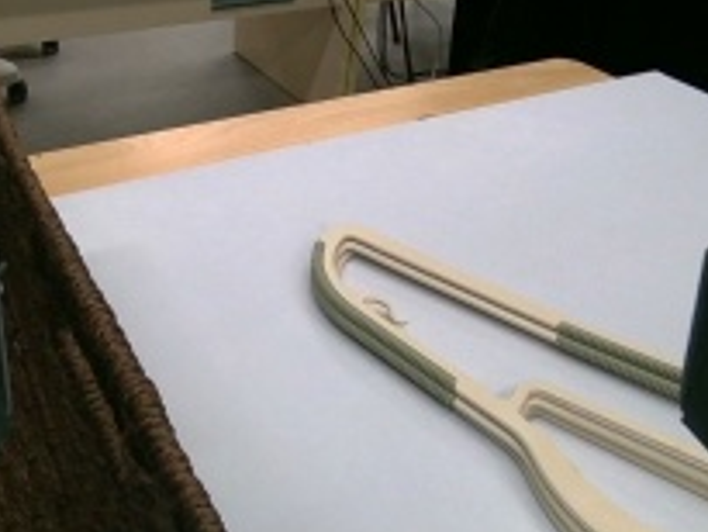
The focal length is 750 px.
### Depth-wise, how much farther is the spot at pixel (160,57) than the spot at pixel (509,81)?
142 centimetres

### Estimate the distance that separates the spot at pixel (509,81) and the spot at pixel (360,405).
48 centimetres

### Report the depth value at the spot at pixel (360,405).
35 centimetres

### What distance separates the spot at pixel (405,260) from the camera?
43 centimetres

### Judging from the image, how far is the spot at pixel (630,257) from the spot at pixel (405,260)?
15 centimetres

